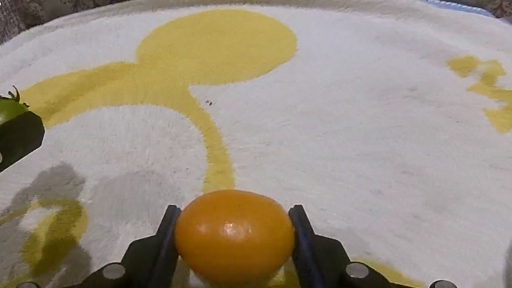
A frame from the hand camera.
(1) To nest the green tomato near (1, 109) onto the orange fruit near (234, 236), which horizontal direction must the green tomato near (1, 109) move as the camera sees it: left or right?
Solution: right
(2) Poking the green tomato near (1, 109) so it moves away from the image's vertical centre line: right or left side?
Solution: right
